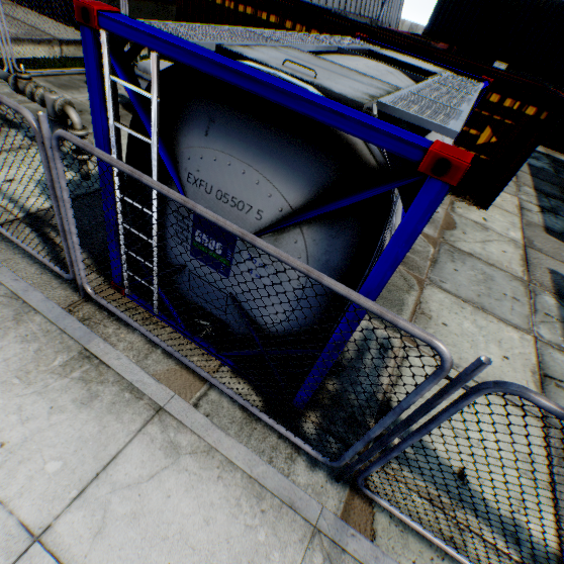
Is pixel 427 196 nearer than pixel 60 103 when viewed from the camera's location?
Yes

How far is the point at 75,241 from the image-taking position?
11.2 feet

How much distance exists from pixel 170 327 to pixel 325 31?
397 inches

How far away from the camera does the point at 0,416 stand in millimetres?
2878

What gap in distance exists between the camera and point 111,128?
2793 mm

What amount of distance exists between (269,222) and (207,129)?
87cm

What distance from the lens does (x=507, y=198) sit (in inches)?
452

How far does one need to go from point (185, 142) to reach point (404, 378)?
3985 mm

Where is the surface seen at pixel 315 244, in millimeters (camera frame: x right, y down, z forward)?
(260, -297, 2575)

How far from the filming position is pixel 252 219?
2.63 metres

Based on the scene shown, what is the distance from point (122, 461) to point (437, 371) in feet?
9.23

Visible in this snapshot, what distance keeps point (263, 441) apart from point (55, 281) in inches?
132

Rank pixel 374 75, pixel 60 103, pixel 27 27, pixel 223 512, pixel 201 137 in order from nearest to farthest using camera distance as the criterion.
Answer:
pixel 201 137, pixel 223 512, pixel 374 75, pixel 60 103, pixel 27 27

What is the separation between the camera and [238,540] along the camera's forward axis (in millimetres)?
2731

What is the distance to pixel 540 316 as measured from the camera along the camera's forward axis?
259 inches

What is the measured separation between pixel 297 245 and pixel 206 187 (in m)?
0.91

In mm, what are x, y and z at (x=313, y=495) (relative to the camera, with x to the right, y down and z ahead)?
(304, 2093, 3151)

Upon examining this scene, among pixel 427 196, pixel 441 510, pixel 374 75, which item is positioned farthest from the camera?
pixel 374 75

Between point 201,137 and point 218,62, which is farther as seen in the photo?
point 201,137

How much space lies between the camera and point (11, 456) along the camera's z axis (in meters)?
2.69

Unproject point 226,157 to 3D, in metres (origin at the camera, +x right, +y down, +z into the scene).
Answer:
(-0.44, -0.97, 2.53)

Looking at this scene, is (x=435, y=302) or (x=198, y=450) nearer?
(x=198, y=450)

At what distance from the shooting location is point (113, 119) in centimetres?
274
